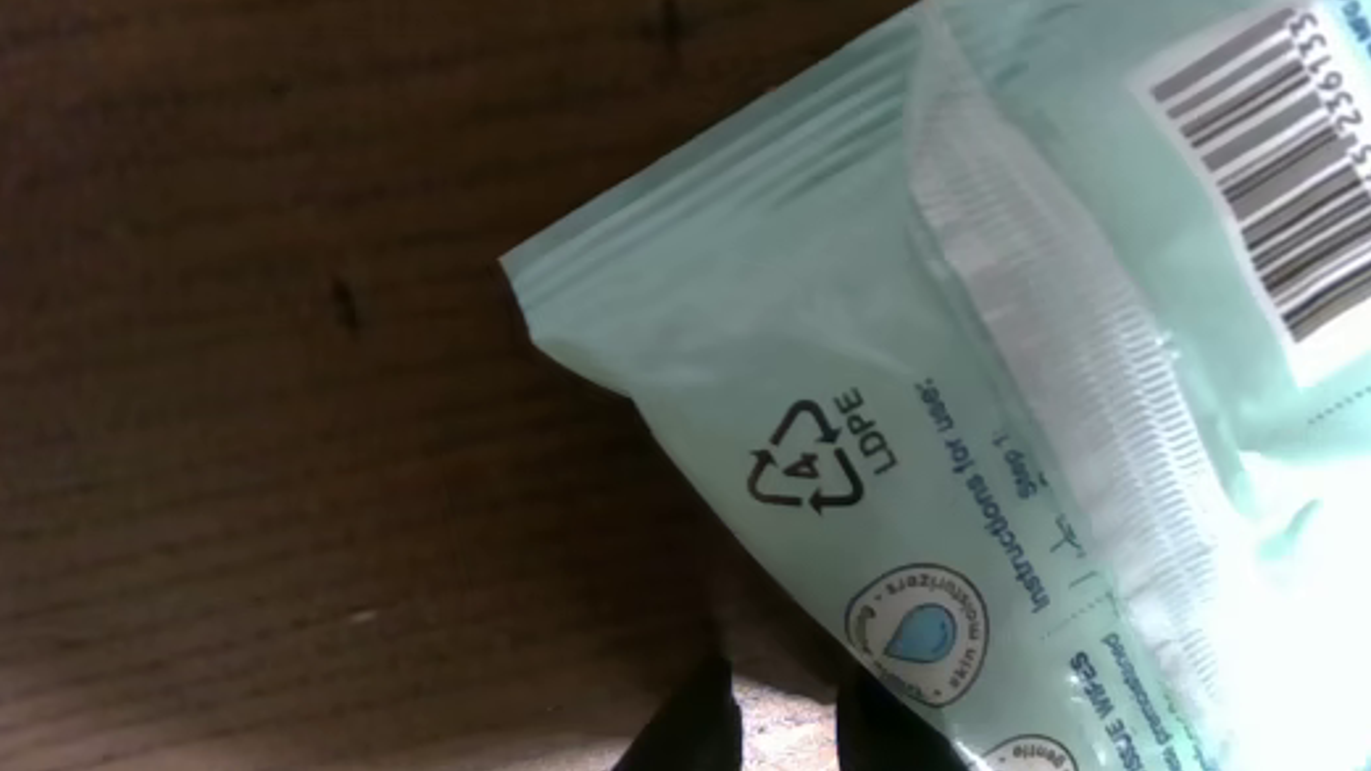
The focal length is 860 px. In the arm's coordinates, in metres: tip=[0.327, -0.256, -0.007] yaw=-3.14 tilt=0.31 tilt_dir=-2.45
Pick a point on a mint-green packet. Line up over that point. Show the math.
Mint-green packet: at (1035, 317)
Spot straight below the gripper: (769, 689)
Error right in the picture ≈ 0.014 m
Error up in the picture ≈ 0.047 m
Picture right, in the arm's axes = (cos(yaw), sin(yaw)) = (cos(-3.14), sin(-3.14)) = (-1.000, -0.002)
Picture up, in the arm's axes = (-sin(yaw), cos(yaw)) = (0.002, -1.000)
Move = error right × picture right + error up × picture up = 0.014 × (-1.000, -0.002) + 0.047 × (0.002, -1.000) = (-0.014, -0.047) m
Goal = tip + move = (0.327, -0.256) + (-0.014, -0.047) = (0.313, -0.303) m
Distance to move = √((-0.014)² + (-0.047)²) = 0.049 m
Already lined up (within 0.02 m)? 0.049 ≥ 0.02, so no
